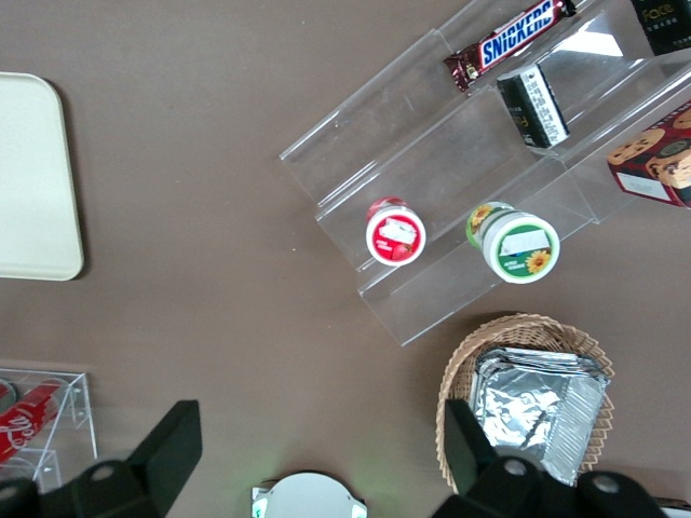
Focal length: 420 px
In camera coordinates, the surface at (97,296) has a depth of 59 cm.
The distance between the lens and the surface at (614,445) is 65 cm.
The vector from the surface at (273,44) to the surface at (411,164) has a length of 22 cm.
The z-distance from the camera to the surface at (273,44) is 49 cm.
